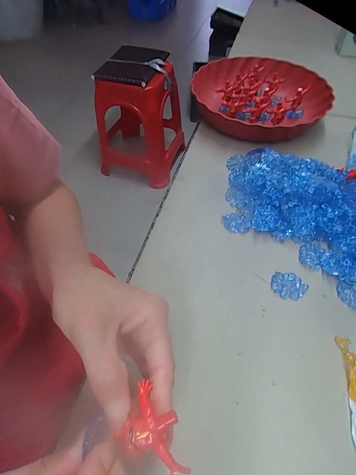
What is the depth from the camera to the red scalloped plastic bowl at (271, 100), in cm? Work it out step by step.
Opposite edges: (192, 94), (334, 94)
True size across the line of sight ≈ 25.6 cm
Size in the image = 334 - 192 = 142 px
Focal length ≈ 260 px
Distance from the camera = focal length * true size / size in the image = 260 * 25.6 / 142 = 46.9 cm
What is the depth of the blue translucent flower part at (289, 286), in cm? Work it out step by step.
Opposite edges: (270, 286), (308, 286)
True size across the line of sight ≈ 4.3 cm
Size in the image = 308 - 270 = 38 px
Distance from the camera = focal length * true size / size in the image = 260 * 4.3 / 38 = 29.4 cm
